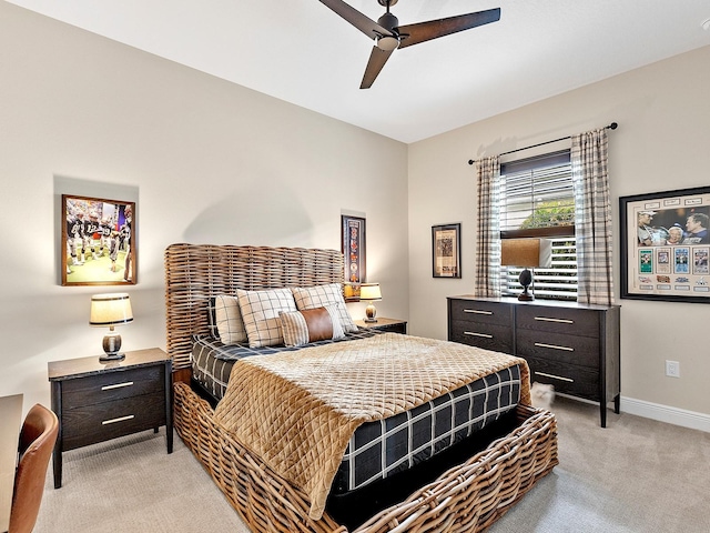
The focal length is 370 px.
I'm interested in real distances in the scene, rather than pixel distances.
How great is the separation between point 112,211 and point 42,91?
0.88 meters

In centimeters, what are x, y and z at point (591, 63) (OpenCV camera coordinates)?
(198, -169, 311)

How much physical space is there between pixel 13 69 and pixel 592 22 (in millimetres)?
3919

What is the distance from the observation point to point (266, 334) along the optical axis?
277cm

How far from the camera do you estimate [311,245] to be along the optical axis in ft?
13.3

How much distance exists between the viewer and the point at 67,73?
263cm

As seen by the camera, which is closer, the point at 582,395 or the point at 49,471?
the point at 49,471

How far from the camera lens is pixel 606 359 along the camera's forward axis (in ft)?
9.62

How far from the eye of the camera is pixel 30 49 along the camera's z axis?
250cm

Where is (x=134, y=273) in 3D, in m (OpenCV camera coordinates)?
(-1.71, 0.06, 2.88)

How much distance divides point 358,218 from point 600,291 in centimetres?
258

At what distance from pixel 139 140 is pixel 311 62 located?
4.97 ft

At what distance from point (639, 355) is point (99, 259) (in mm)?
4409

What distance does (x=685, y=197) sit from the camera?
2943mm

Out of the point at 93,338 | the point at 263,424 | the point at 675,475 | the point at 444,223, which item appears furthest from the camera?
the point at 444,223

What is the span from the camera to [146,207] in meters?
2.96

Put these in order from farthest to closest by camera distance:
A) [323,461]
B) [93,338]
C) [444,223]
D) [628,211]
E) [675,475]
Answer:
1. [444,223]
2. [628,211]
3. [93,338]
4. [675,475]
5. [323,461]

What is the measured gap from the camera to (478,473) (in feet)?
5.53

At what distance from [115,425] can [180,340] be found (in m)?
0.75

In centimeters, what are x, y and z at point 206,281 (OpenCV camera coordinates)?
(-124, 13, 312)

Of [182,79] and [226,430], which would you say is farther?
[182,79]

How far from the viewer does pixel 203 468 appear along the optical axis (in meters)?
2.35

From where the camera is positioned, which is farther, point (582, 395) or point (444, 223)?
point (444, 223)
